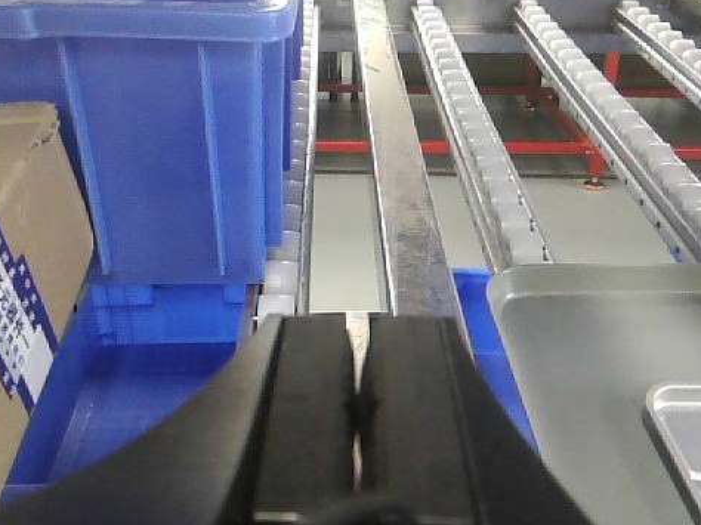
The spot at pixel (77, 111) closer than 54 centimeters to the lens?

Yes

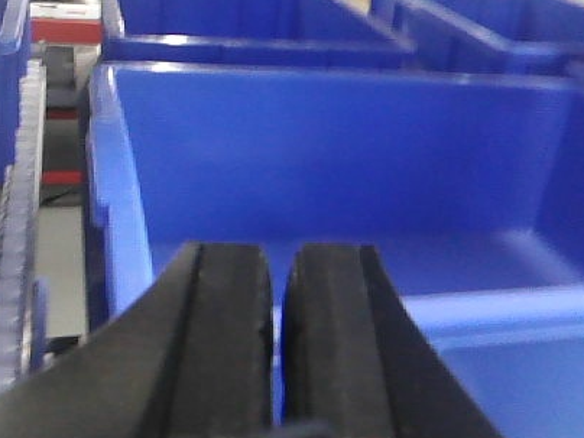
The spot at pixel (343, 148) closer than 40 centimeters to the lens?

No

